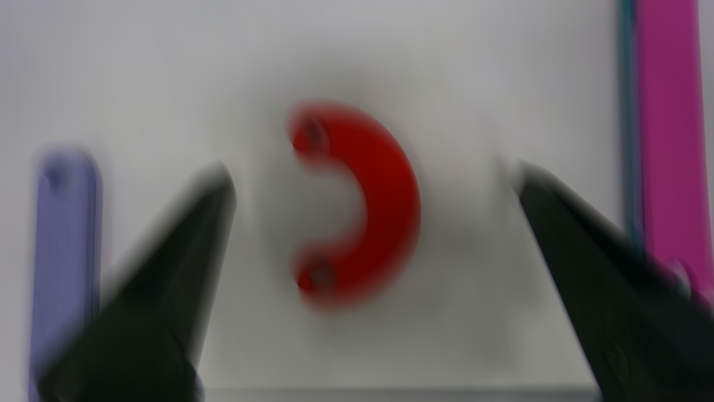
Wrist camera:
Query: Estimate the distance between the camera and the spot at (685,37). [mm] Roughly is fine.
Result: approx. 140 millimetres
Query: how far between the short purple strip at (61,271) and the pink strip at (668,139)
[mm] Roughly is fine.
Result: approx. 222 millimetres
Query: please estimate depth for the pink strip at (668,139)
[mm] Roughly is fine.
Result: approx. 135 millimetres
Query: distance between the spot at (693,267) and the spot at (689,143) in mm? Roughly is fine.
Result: approx. 44 millimetres
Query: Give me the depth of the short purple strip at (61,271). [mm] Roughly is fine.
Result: approx. 126 millimetres
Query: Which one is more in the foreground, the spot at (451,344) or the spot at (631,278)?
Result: the spot at (631,278)
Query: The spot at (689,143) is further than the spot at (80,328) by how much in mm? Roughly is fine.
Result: approx. 66 millimetres
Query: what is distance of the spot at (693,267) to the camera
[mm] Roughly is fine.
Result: approx. 126 millimetres
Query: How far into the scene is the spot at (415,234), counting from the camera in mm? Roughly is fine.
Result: approx. 139 millimetres
